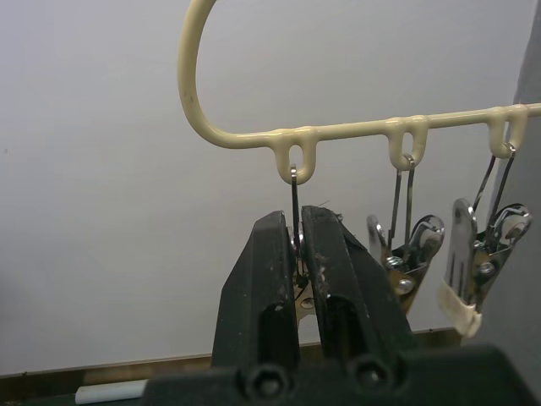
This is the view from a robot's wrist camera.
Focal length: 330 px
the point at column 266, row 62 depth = 66 centimetres
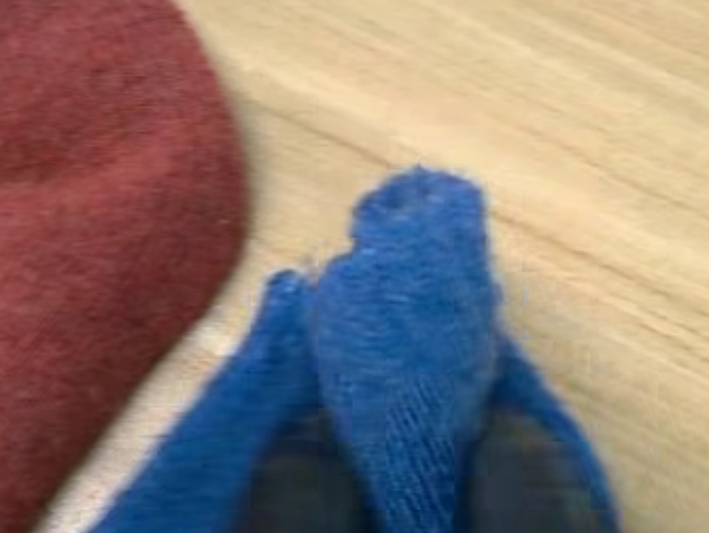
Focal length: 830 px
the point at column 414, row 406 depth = 8 centimetres
